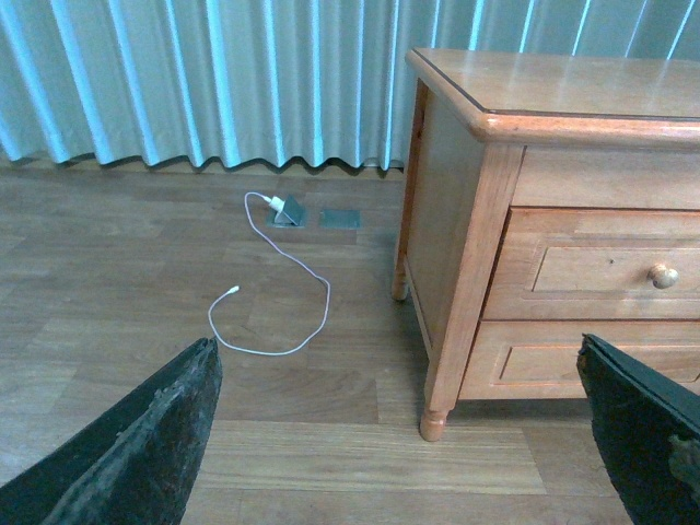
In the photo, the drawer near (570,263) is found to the right of the gripper.
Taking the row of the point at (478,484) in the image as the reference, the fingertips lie above it.
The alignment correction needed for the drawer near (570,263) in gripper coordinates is 9.0 in right and 6.3 in down.
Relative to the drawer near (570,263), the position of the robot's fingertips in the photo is lower.
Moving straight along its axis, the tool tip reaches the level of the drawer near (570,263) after 13.1 in.
